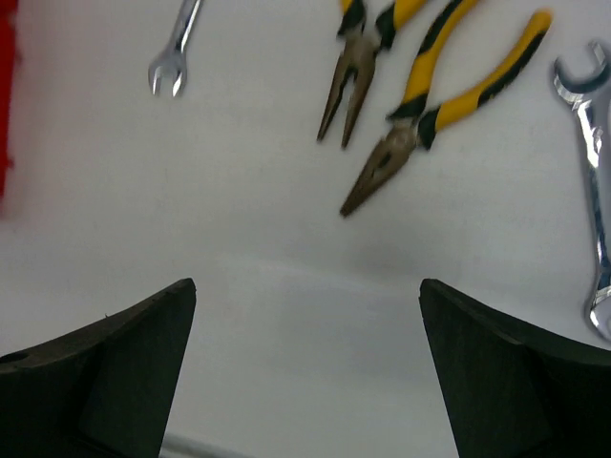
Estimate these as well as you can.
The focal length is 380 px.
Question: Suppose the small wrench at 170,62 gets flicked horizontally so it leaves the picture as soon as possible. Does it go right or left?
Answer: Left

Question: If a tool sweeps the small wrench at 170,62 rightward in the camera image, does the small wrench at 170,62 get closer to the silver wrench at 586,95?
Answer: Yes

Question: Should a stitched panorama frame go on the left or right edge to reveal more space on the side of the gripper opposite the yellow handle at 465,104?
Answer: Left

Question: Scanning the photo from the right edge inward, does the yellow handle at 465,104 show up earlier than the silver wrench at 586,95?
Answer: No

